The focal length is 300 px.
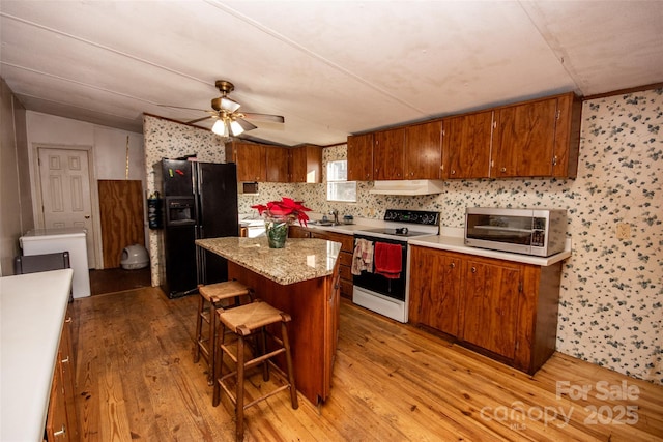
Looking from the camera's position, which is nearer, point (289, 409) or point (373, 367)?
point (289, 409)

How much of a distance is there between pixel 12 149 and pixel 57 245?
1.22m

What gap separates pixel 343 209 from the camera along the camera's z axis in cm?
485

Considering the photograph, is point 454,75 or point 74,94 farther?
point 74,94

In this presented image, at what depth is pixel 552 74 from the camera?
2039mm

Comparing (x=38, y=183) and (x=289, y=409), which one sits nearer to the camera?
(x=289, y=409)

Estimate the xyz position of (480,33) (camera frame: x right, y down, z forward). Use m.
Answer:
(0.82, -1.03, 1.65)

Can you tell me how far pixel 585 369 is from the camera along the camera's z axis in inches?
96.0

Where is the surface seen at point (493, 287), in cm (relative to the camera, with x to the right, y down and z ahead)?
(134, 55, 248)

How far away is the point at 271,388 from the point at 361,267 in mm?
1654

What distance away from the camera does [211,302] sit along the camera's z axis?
81.7 inches

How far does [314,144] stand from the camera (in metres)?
5.00

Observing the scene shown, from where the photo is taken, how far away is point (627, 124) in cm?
226

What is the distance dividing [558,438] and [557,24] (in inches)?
89.9

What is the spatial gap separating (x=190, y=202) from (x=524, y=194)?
12.7 feet

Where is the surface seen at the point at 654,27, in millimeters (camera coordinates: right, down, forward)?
(1615, -969, 1497)

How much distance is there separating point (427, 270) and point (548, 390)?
124cm

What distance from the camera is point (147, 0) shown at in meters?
1.63

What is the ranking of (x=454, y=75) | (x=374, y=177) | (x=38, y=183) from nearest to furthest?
1. (x=454, y=75)
2. (x=374, y=177)
3. (x=38, y=183)

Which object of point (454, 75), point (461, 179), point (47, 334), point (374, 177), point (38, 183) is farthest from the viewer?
point (38, 183)

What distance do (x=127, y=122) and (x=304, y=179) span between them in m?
2.92

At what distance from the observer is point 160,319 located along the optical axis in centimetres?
329

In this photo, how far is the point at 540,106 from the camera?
2361 mm
